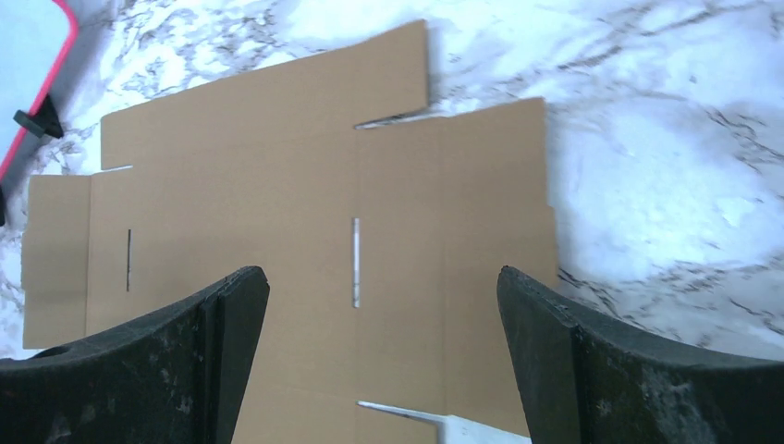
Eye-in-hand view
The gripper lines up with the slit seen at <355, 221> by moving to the left.
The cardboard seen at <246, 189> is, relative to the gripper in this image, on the left.
